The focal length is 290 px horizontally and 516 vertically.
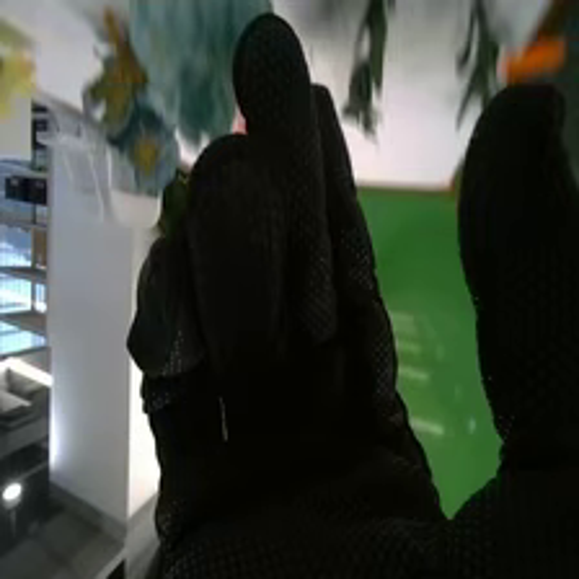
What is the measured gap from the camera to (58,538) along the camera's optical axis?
8.815 ft

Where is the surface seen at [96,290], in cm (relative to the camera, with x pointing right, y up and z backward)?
(-179.4, -1.7, -266.3)

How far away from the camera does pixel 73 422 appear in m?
2.805

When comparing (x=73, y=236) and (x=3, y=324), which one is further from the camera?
(x=3, y=324)

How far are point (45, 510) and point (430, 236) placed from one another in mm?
3751

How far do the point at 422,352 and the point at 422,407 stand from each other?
0.127 metres

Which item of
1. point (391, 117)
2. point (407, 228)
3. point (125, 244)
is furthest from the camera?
point (125, 244)

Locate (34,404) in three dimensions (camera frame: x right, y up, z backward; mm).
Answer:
(-3123, -800, -3512)

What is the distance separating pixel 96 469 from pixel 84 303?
89.7 centimetres

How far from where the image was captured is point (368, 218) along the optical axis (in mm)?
1185

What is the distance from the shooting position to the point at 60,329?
278.5 cm

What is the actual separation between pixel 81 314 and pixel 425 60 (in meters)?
3.302

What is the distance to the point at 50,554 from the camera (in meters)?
2.576

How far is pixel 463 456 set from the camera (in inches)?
45.18

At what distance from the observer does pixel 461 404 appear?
3.730ft

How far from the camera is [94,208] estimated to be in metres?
2.561

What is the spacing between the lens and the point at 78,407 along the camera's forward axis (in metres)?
2.780

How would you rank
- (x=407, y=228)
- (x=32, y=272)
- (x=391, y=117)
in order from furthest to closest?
(x=32, y=272)
(x=407, y=228)
(x=391, y=117)

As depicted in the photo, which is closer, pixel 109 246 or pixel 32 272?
pixel 109 246

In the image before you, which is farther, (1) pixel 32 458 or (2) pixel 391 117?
(1) pixel 32 458

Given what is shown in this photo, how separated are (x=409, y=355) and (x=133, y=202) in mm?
2296

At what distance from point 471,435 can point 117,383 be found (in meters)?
2.768

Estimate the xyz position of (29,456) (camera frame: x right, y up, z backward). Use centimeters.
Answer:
(-292.4, -105.8, -322.8)
